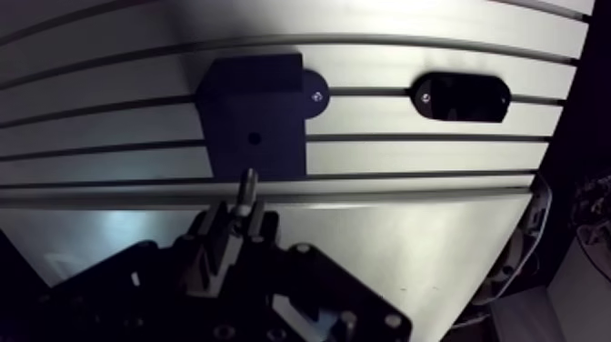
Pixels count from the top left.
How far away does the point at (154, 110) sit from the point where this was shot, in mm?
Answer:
Around 307 millimetres
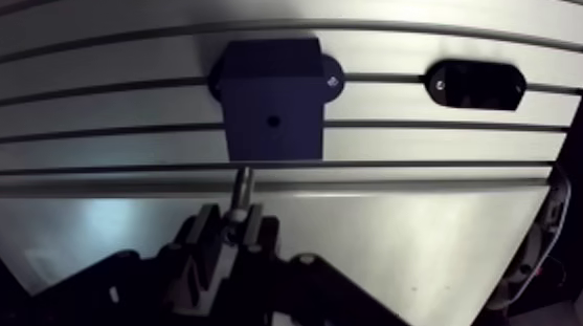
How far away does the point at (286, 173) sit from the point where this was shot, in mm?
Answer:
Around 421 millimetres
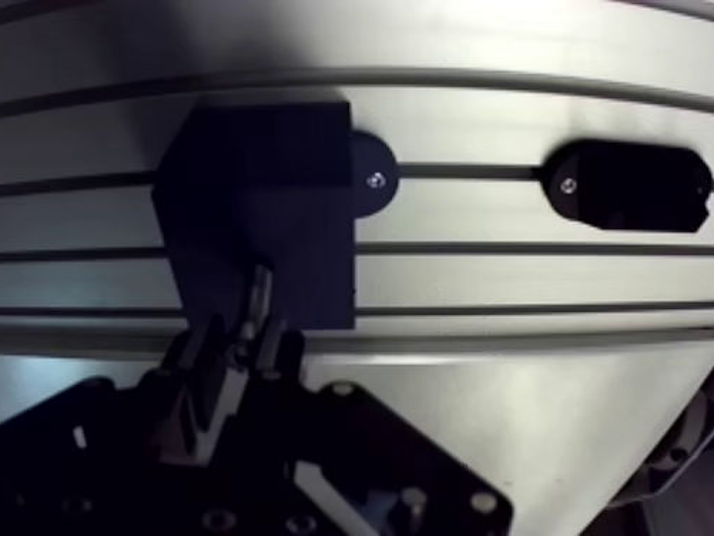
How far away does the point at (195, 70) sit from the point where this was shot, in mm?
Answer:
Around 225 millimetres
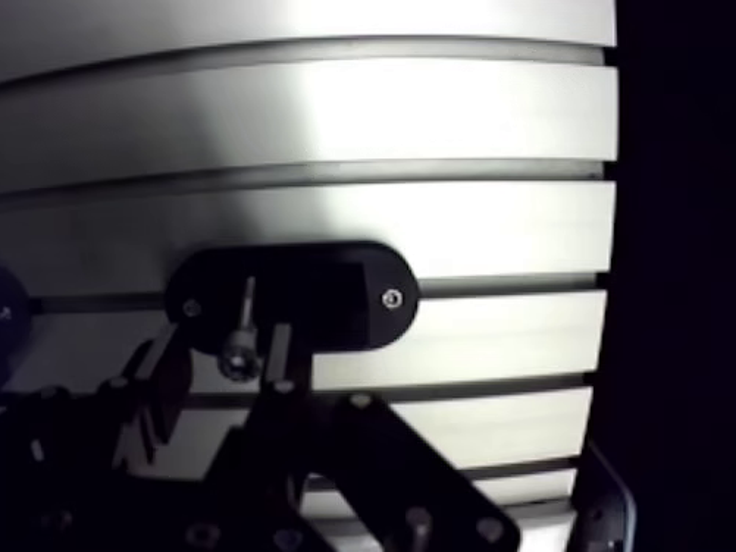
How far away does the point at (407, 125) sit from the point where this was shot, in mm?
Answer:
Around 216 millimetres
